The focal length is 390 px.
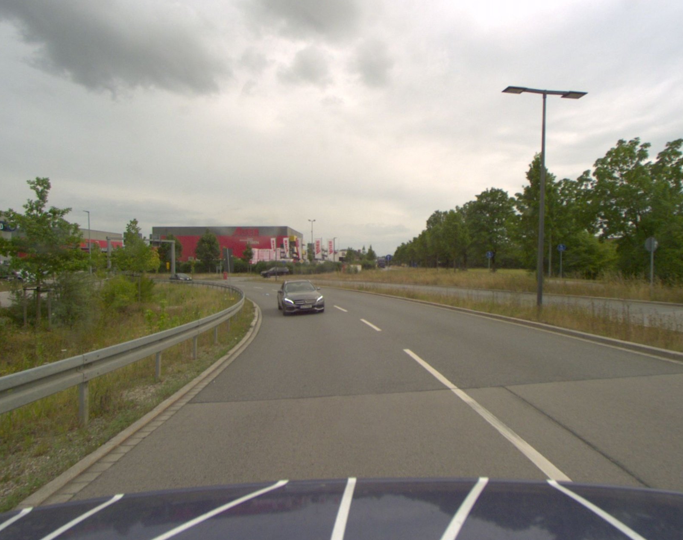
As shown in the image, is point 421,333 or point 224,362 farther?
point 421,333

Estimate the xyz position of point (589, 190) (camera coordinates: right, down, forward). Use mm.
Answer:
(14459, -4582, 22246)

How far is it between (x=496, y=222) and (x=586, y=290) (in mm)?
33927

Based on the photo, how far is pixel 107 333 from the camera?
18.9 m

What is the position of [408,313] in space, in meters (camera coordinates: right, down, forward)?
(2.69, 1.73, 15.11)

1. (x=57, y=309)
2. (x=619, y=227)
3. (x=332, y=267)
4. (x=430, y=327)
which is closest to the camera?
(x=430, y=327)

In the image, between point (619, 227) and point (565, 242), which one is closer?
point (619, 227)

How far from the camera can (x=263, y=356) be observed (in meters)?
8.95

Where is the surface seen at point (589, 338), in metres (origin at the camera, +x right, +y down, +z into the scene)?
(5.38, 1.48, 8.15)

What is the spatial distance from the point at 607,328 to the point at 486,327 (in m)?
2.93

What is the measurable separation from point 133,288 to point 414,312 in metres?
16.8

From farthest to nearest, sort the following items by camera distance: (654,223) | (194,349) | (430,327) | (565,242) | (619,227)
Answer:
(565,242) → (619,227) → (654,223) → (430,327) → (194,349)

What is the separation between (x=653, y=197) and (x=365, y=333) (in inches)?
859

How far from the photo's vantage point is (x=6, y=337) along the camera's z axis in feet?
44.1

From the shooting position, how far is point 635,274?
22.0 m

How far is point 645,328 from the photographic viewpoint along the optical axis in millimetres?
8703

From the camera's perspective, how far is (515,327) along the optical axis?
1041 centimetres

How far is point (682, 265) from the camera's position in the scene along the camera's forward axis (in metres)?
18.7

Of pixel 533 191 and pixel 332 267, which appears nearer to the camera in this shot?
pixel 533 191

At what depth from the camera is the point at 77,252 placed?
16.4 meters

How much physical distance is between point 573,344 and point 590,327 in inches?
53.6

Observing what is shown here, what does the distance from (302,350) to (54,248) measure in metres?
12.1

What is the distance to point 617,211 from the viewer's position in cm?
2168
